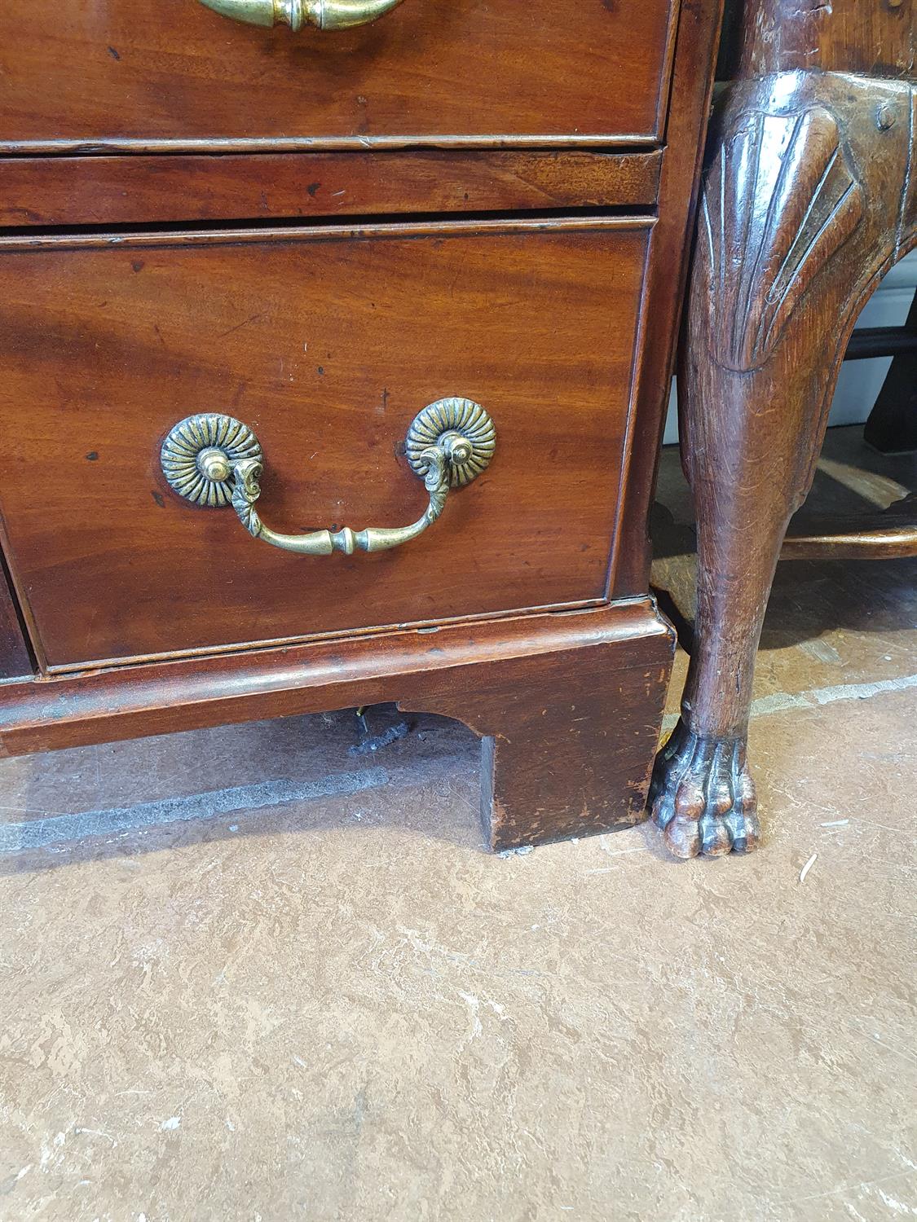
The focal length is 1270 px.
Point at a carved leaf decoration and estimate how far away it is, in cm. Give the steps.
Pixel: (772, 224)
Edge pixels: (733, 368), (813, 107)
Apparent span = √((813 − 733)² + (368 − 107)²) = 273 px
Real span ≈ 11.5 cm
Distance = focal length × real span ÷ apparent span = 1270 × 11.5 ÷ 273 = 53.5 cm
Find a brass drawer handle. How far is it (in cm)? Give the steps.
Pixel: (239, 469)
Edge pixels: (168, 479), (488, 462)
Apparent span = √((488 − 168)² + (479 − 462)²) = 320 px
Real span ≈ 13.9 cm
Distance = focal length × real span ÷ apparent span = 1270 × 13.9 ÷ 320 = 55.2 cm
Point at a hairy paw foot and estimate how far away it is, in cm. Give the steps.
Pixel: (704, 796)
Edge pixels: (680, 721), (721, 853)
Apparent span = √((721 − 680)² + (853 − 721)²) = 138 px
Real span ≈ 7.3 cm
Distance = focal length × real span ÷ apparent span = 1270 × 7.3 ÷ 138 = 67.2 cm
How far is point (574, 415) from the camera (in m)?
0.569
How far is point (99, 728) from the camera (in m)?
0.574
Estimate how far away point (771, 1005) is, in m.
0.588
